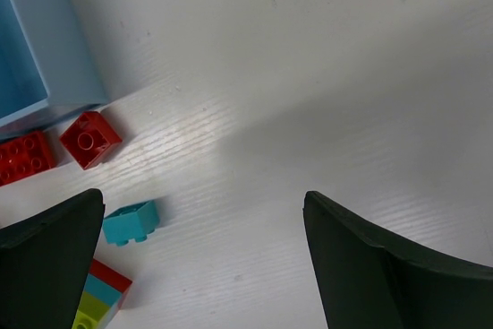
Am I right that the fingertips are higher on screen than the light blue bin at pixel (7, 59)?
No.

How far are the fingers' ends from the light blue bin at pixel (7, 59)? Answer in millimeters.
232 mm.

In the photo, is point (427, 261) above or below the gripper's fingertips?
Below.

